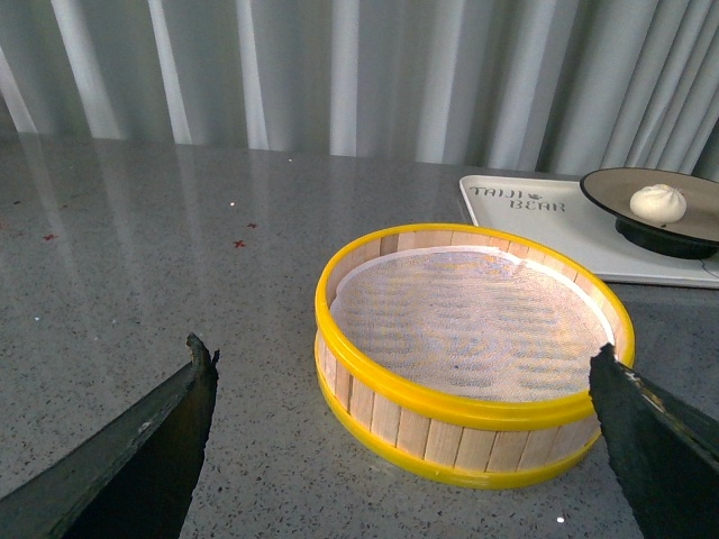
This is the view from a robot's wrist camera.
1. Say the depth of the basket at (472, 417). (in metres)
Around 0.231 m.
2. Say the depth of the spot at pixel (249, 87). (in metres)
Around 0.713 m.
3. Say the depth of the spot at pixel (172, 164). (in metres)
Around 0.712 m.
